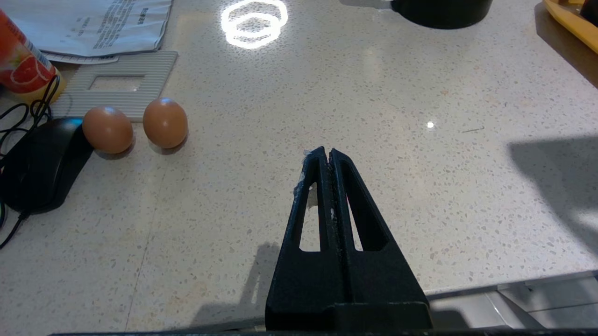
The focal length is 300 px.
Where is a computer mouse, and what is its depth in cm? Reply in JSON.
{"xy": [44, 161], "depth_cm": 29.9}
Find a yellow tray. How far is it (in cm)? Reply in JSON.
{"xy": [573, 22], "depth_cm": 37.1}
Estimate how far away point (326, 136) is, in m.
0.325
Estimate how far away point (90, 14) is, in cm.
48.6
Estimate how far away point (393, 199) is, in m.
0.281
